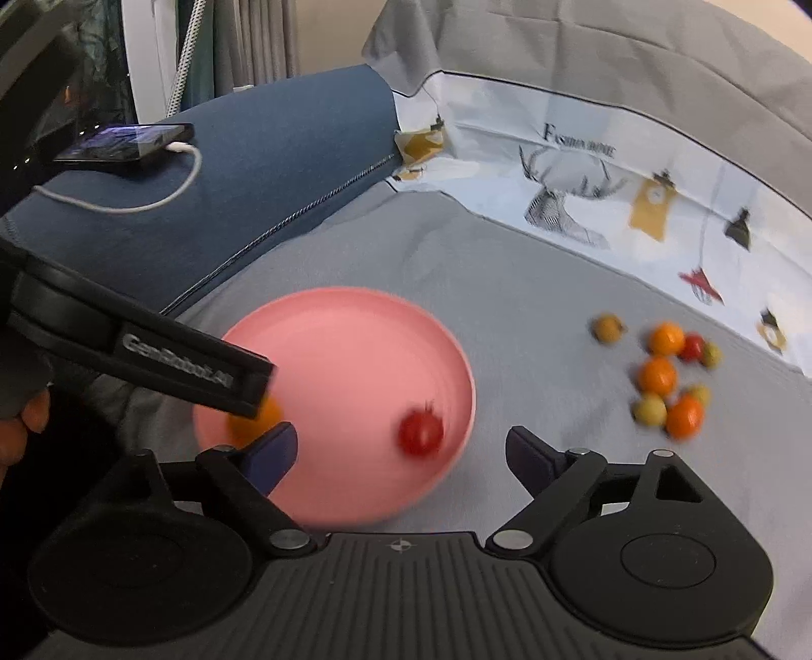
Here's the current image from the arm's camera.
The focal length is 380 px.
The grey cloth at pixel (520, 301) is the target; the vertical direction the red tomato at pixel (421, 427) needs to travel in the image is up.
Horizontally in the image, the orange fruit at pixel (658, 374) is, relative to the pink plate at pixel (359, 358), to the right.
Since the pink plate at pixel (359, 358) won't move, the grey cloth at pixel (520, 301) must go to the left in the image to meet it.
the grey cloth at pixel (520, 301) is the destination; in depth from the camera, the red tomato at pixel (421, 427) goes farther
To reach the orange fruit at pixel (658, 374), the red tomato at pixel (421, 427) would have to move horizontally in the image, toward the right.
